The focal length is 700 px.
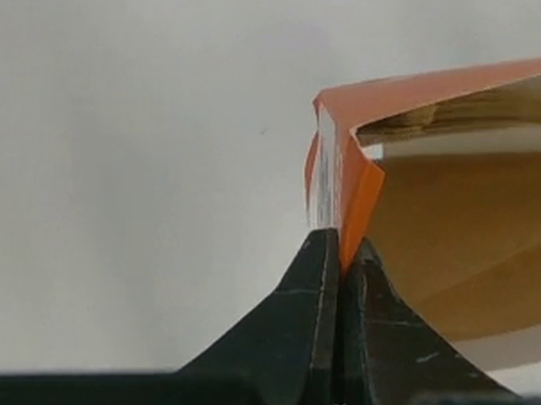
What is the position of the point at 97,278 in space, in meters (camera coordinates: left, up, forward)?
(0.107, -0.047, 0.454)

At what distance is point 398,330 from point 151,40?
0.393 m

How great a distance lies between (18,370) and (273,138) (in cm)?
21.4

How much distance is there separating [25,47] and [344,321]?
41.2 cm

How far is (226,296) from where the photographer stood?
450 millimetres

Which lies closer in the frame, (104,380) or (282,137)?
(104,380)

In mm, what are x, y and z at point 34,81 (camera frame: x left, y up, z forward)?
(150, 78, 457)

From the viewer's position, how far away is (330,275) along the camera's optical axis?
0.117 meters

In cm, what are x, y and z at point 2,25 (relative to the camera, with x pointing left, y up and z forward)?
(17.1, 11.4, 45.9)

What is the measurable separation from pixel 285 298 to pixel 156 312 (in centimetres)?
35.7

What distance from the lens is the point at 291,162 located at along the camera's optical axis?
0.449 meters

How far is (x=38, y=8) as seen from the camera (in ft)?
1.503

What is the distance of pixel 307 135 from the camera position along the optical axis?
17.69 inches

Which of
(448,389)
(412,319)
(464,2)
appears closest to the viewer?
(448,389)

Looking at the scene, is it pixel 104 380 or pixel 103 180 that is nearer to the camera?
pixel 104 380

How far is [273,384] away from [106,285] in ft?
1.291

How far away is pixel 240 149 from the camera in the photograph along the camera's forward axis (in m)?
0.451

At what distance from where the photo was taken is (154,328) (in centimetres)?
45.1

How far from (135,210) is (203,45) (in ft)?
0.373

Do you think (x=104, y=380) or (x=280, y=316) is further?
(x=280, y=316)

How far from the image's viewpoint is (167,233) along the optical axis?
0.452 metres

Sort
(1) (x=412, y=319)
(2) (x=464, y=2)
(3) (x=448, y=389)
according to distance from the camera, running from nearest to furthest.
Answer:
1. (3) (x=448, y=389)
2. (1) (x=412, y=319)
3. (2) (x=464, y=2)

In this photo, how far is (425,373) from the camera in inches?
3.09
